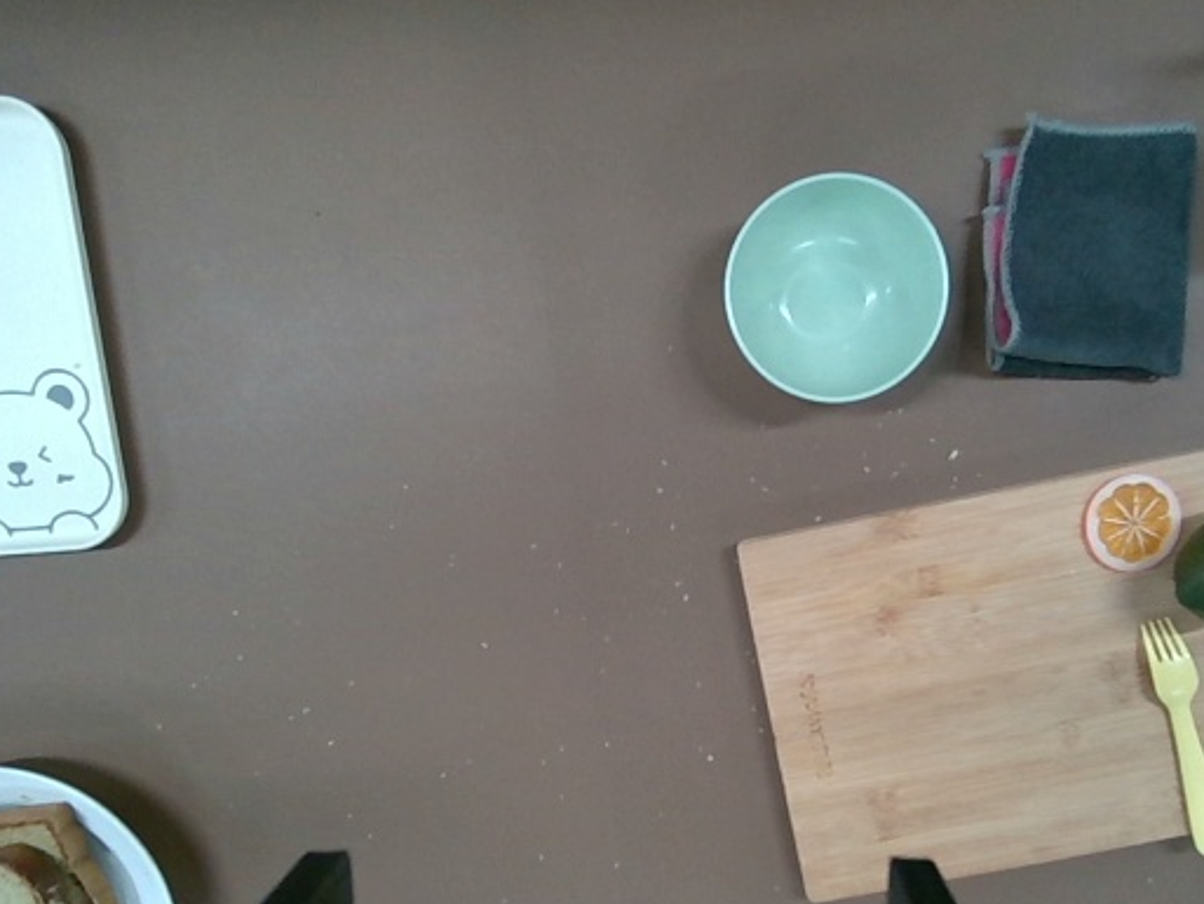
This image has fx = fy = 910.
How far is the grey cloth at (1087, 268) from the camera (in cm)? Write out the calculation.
Real span ≈ 14.0 cm
Opposite edges: (1084, 375), (1093, 129)
Span in pixels = √((1093 - 1084)² + (375 - 129)²) = 246 px
Depth = focal length · real span / span in pixels = 910 · 14.0 / 246 = 51.8 cm
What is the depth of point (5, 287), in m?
0.55
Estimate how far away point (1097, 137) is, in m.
0.52
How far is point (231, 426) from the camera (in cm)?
56.4
